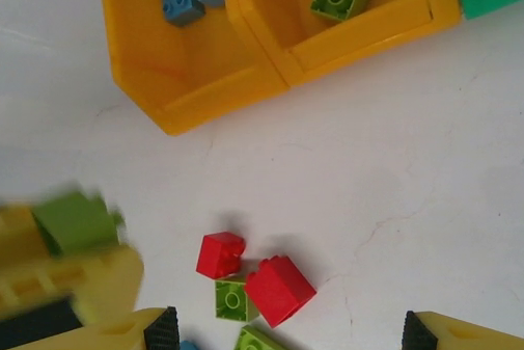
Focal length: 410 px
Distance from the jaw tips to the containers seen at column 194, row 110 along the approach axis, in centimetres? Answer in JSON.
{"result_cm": 24.9}
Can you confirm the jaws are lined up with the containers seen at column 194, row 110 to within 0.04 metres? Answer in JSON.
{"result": false}
